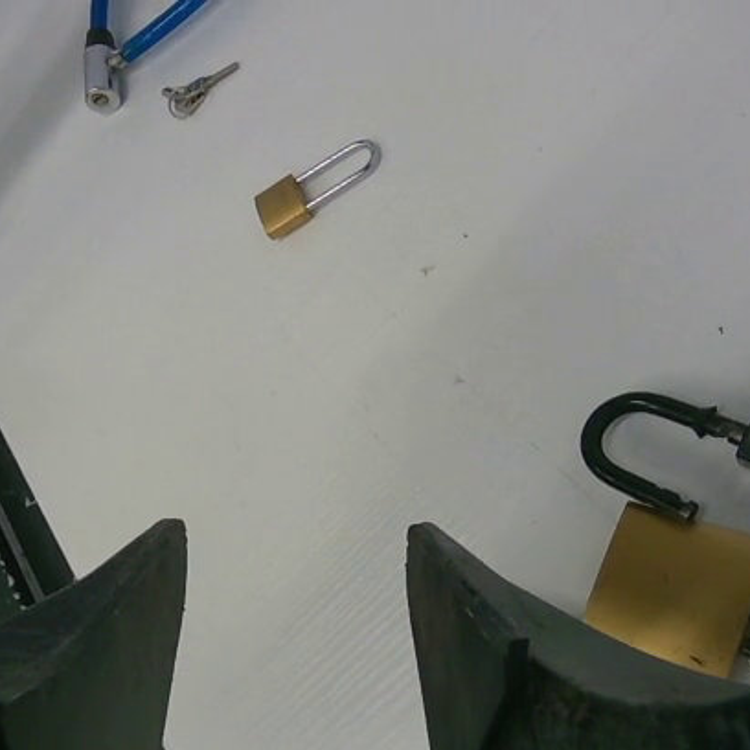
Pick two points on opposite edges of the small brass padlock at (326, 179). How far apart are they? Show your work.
Actual size ≈ 7.4 cm
Opposite edges: (263, 221), (378, 145)
Size in pixels = √((378 - 263)² + (221 - 145)²) = 138 px
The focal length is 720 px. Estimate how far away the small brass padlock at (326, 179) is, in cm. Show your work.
Distance = focal length · actual size / size in pixels = 720 · 7.4 / 138 = 38.6 cm
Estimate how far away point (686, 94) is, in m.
0.306
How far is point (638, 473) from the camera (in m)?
0.281
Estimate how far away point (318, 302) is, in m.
0.383
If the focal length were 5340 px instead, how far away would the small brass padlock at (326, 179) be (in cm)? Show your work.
Distance = focal length · actual size / size in pixels = 5340 · 7.4 / 138 = 286.3 cm
